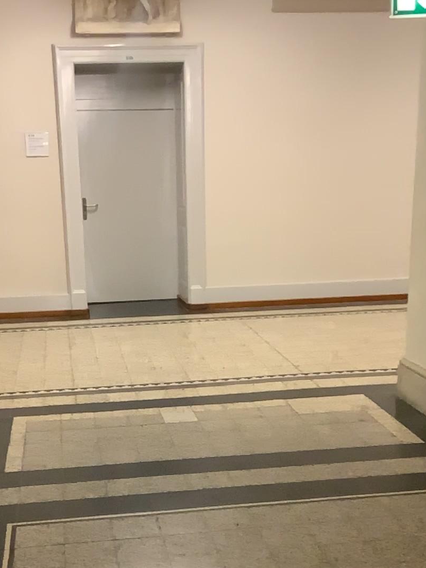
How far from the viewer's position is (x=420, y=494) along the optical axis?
3.78 m

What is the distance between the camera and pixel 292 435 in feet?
15.0

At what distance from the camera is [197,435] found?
4.59m

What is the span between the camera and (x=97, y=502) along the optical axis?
3.73 meters

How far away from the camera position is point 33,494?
381 centimetres

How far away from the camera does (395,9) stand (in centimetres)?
446
